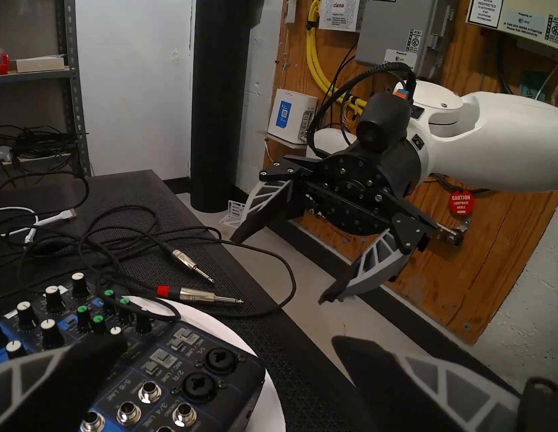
### Give me the range from the camera to point (x=74, y=334). In centimetres, please. Round it. Spell it out.
Twenty centimetres

### Tell me the distance between point (x=196, y=5) and point (x=488, y=336). In centimetres, please. Round it. Spell it out.
One hundred seventy-eight centimetres

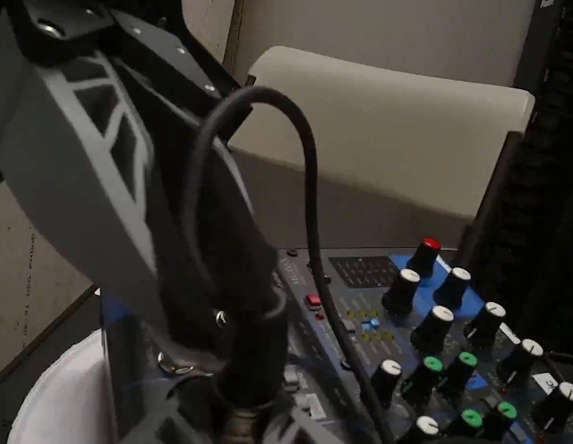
### Give me the range from the camera to point (x=232, y=66). In centimetres, please. Round it. Spell it out.
Ninety-five centimetres

### Tell me the distance between point (x=256, y=259) and point (x=232, y=66). In centimetres, please. Round it. Spell it out.
Ninety-one centimetres

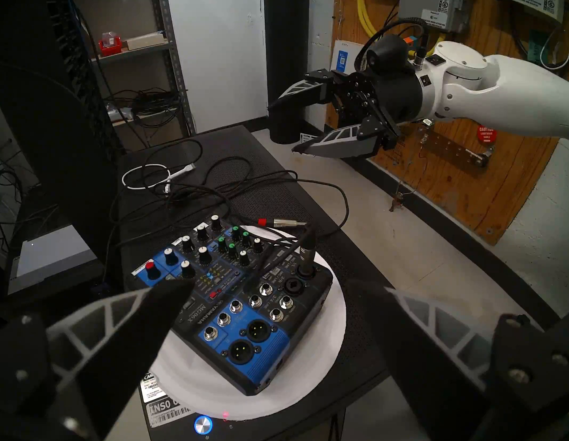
### Give me the range from the camera to point (x=394, y=0). In centimetres, please. Round it. Spell it out.
Ninety-two centimetres

### Tell me the distance between point (x=83, y=91) and point (x=317, y=175). In centimetres, please. Round it. Spell it out.
One hundred twenty-nine centimetres

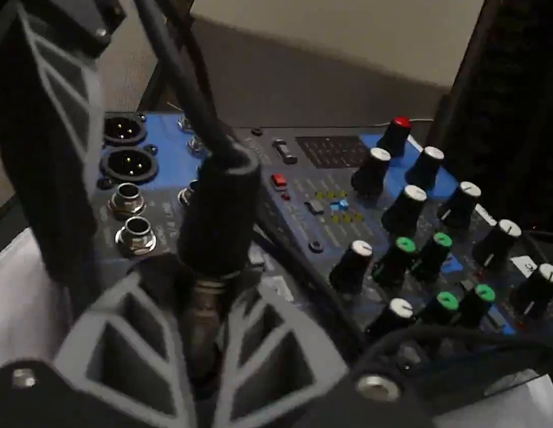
### Give me the range from the camera to point (x=90, y=43). In centimetres, please. Round it. Spell it out.
Fourteen centimetres

### Tell me the distance between point (x=283, y=90) and point (x=453, y=2). In centimetres, please. Round it. Spell it out.
Forty-nine centimetres

